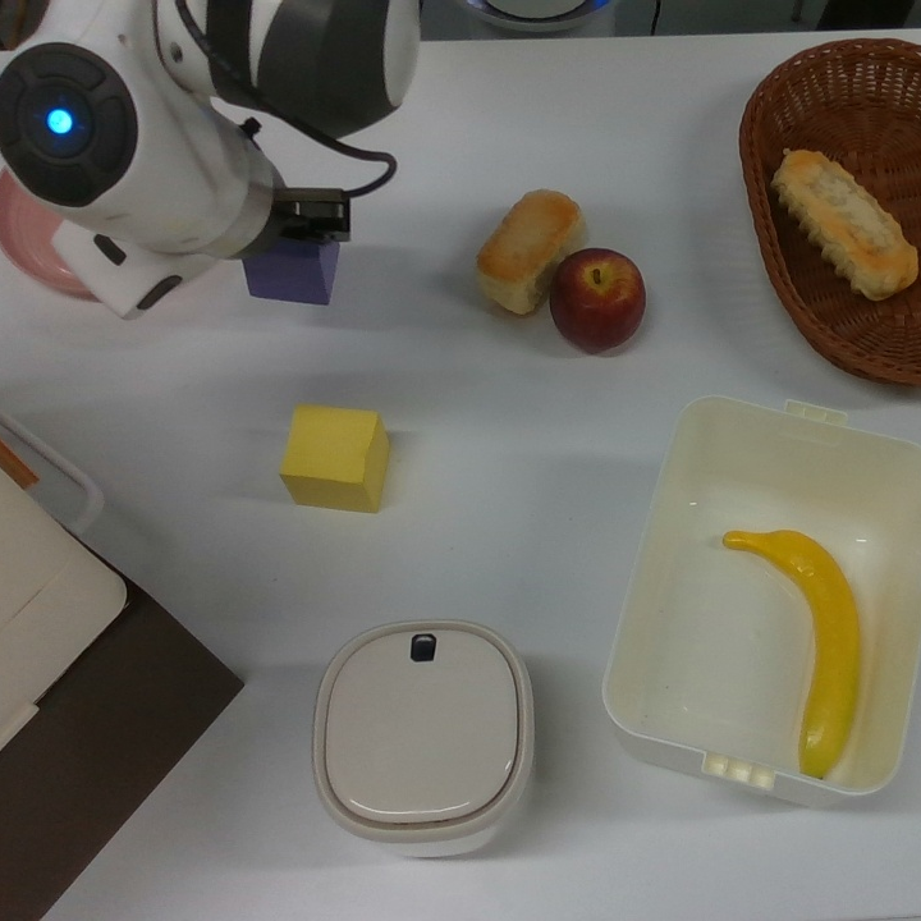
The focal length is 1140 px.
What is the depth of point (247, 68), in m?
0.556
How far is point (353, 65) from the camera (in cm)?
55.2
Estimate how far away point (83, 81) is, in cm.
50.7
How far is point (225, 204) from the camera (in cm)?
62.5
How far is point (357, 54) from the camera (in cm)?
54.9
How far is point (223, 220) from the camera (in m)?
0.632
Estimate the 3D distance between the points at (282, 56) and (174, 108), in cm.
5.6
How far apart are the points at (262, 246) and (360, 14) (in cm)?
23.3
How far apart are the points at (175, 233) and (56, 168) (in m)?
0.083
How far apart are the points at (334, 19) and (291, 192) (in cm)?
23.1
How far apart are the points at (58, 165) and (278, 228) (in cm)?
22.2
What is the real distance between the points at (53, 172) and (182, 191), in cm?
6.0
